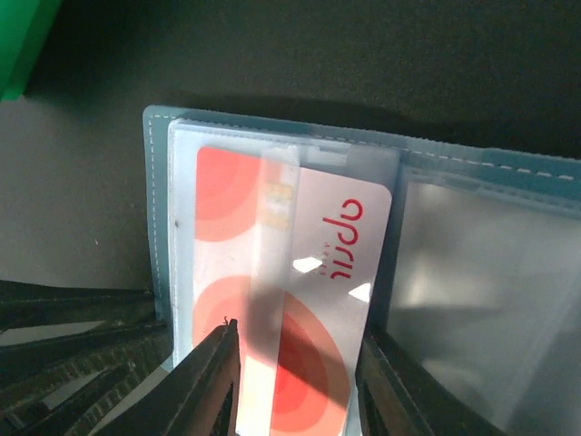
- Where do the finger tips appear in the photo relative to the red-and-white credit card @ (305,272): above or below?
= below
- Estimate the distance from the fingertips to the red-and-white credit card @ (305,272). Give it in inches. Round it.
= 1
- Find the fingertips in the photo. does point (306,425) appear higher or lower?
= lower
